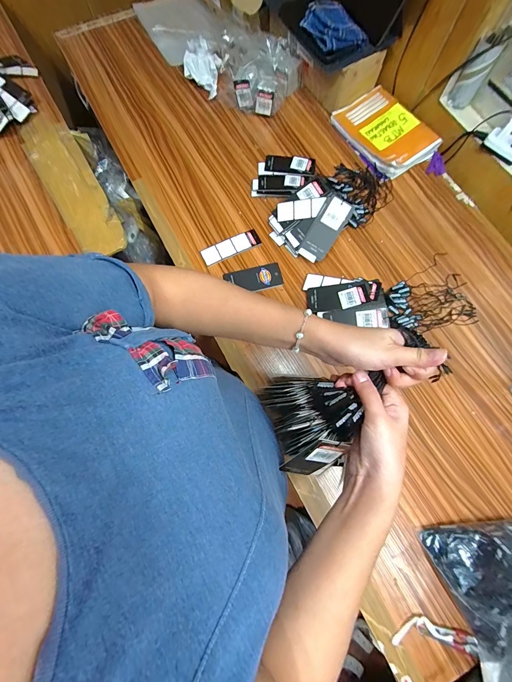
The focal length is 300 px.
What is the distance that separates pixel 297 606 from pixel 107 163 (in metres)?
0.913

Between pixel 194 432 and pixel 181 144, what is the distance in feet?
2.308

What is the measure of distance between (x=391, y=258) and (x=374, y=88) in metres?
0.423

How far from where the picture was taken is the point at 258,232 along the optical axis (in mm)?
621

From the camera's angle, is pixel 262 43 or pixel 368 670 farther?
pixel 368 670

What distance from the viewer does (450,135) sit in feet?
2.069

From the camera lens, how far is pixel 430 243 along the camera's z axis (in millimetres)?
615

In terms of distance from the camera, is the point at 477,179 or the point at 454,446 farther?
the point at 477,179

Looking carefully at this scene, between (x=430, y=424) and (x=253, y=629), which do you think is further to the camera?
(x=430, y=424)

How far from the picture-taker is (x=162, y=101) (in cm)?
71.8

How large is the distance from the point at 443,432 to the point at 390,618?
11.37 inches

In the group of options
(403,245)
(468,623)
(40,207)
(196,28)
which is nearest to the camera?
(468,623)

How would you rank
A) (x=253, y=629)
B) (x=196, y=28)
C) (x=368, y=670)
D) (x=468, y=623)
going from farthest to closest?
(x=368, y=670) → (x=196, y=28) → (x=468, y=623) → (x=253, y=629)

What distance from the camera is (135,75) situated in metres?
0.759

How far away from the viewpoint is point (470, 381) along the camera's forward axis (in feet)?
1.774

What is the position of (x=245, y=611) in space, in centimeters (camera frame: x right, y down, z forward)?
(-0.6, 16.4, 18.2)

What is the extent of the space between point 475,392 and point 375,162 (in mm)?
512

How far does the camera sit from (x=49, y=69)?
91.0 cm

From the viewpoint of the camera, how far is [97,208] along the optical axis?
629mm

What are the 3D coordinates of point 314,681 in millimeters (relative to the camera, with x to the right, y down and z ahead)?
(49, 287, 253)

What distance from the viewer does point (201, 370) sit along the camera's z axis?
0.797 ft

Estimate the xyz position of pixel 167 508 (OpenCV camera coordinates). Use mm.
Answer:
(-51, 97, 173)

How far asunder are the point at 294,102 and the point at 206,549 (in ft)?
2.845
